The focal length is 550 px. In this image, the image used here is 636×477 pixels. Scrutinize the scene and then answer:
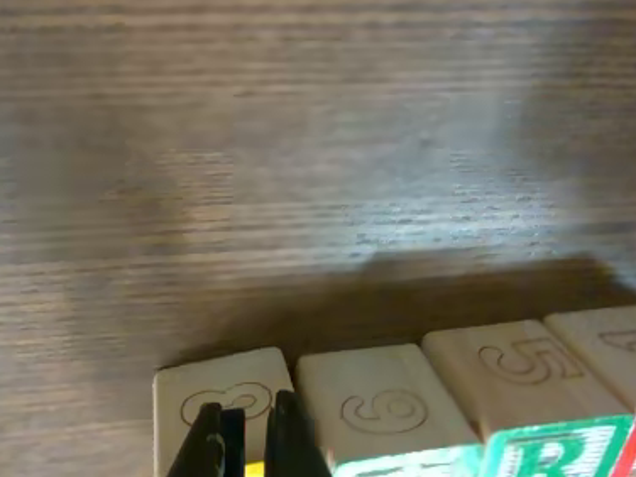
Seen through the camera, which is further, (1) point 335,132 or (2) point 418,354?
(2) point 418,354

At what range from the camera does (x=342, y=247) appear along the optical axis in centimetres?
11.6

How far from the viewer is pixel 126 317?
0.111 metres

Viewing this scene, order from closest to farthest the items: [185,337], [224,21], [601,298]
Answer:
[224,21] < [185,337] < [601,298]

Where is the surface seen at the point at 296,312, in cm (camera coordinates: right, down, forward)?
(-0.5, 1.6, 12.1)

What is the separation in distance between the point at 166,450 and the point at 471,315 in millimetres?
75

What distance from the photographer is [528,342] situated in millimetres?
130

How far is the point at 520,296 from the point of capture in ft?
0.445

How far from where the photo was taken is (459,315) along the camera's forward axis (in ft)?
0.439

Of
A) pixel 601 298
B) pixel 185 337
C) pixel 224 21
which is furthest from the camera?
pixel 601 298

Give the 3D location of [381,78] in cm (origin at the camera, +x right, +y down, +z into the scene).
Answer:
(1.1, -2.9, 10.1)

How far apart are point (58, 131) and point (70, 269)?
0.028 m

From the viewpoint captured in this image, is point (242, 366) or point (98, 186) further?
point (242, 366)

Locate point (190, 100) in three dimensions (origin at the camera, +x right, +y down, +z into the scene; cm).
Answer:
(-2.2, -2.4, 9.3)

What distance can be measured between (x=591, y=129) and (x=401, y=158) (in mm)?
39

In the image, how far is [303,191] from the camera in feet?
0.353

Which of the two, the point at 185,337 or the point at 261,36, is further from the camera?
the point at 185,337

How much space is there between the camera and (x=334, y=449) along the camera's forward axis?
0.104m

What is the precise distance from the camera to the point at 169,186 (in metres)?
0.100

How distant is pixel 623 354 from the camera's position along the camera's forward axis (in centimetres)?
12.8

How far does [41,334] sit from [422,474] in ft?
0.264

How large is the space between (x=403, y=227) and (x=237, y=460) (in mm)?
57
